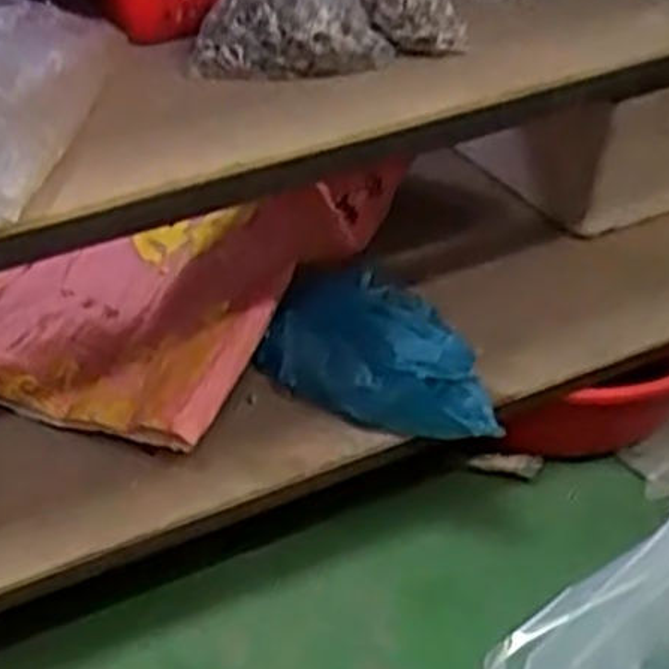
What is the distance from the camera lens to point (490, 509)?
1.344 m

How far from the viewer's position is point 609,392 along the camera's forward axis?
126.6cm

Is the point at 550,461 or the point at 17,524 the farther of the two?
the point at 550,461

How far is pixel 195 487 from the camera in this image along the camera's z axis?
3.517 ft

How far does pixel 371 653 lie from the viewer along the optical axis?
1209 mm

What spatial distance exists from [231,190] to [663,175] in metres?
0.788

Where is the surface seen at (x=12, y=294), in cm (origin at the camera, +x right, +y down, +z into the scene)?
(-39.7, -5.1, 125.7)

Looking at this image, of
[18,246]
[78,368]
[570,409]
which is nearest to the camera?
[18,246]

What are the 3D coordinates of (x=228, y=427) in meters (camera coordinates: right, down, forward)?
(-0.119, 0.103, 1.148)

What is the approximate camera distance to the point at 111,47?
39.06 inches

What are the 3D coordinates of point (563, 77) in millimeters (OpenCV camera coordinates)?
(193, -218, 970)

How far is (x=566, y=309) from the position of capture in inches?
51.70

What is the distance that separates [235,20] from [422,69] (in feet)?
0.564

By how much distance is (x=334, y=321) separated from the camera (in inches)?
43.46

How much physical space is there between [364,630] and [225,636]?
17.0 cm

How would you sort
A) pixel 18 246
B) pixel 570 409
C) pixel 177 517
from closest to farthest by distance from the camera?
pixel 18 246, pixel 177 517, pixel 570 409

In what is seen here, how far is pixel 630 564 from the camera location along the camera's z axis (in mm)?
284

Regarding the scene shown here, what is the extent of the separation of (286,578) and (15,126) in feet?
2.257

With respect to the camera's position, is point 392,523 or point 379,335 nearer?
point 379,335

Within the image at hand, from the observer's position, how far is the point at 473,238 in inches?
57.38

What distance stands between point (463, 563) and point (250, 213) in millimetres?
501

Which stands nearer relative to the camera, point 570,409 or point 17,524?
point 17,524

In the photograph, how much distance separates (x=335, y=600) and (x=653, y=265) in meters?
0.585
